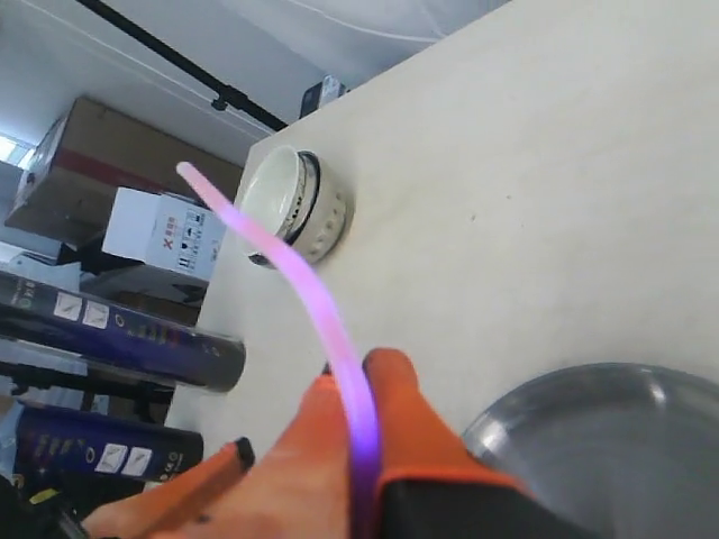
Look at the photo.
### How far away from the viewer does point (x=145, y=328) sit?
It's about 53.4 centimeters away.

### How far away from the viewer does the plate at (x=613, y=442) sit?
It's about 29.5 centimeters away.

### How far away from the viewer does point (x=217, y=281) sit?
It's about 71.8 centimeters away.

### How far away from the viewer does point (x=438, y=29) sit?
It's about 66.2 centimeters away.

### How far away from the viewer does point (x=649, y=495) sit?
It's about 27.7 centimeters away.

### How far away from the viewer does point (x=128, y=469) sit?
It's about 53.8 centimeters away.

